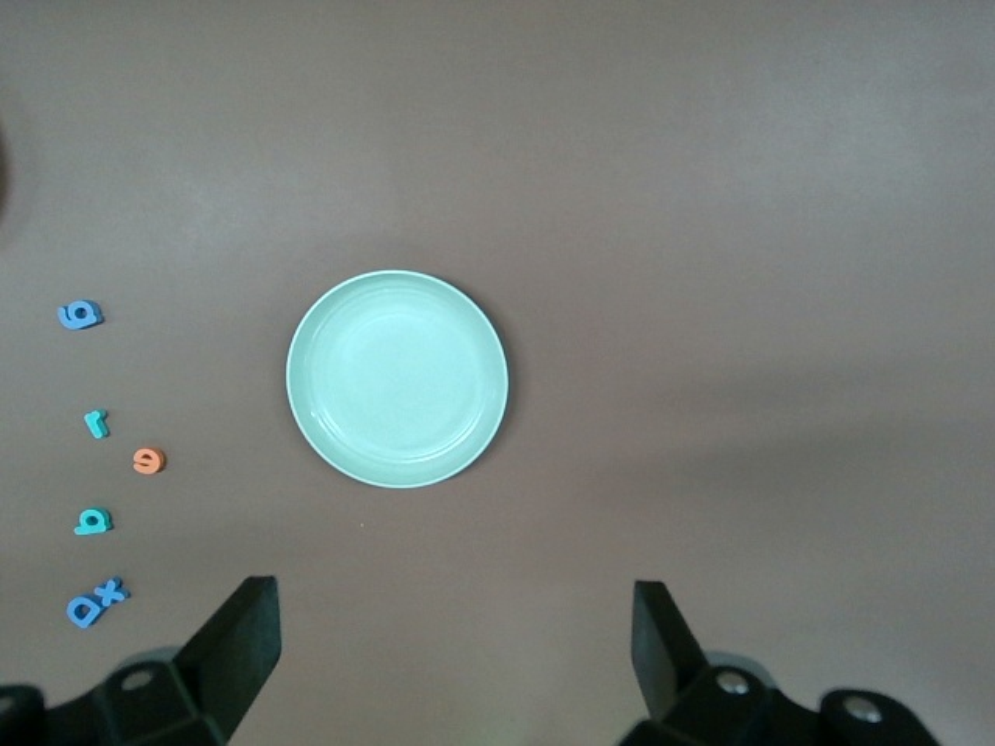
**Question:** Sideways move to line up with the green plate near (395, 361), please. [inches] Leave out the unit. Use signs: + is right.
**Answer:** -3.3

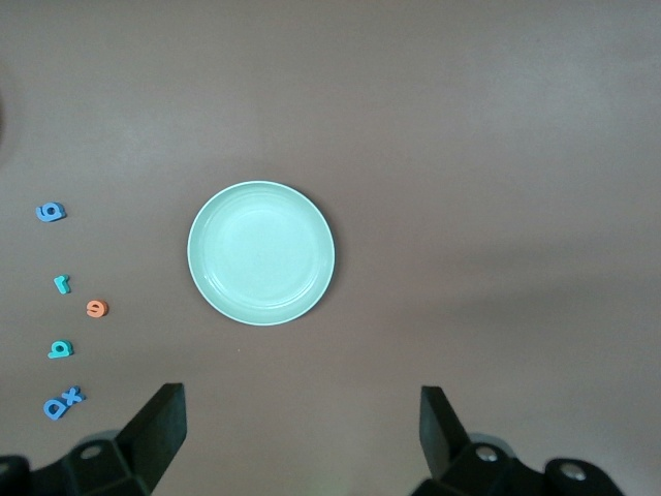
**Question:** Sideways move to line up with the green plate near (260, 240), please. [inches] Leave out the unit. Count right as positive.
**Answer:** -3.4

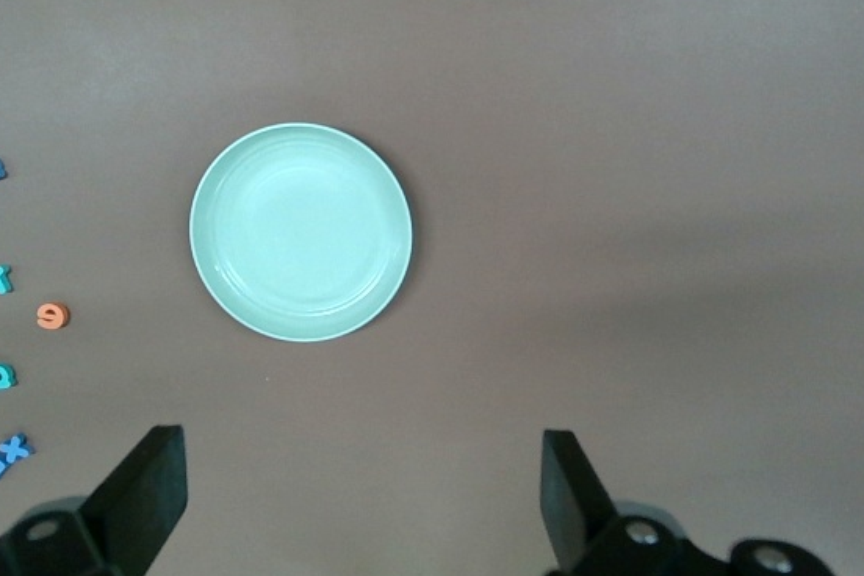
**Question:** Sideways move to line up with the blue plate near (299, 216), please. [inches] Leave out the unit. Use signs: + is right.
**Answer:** -3.4

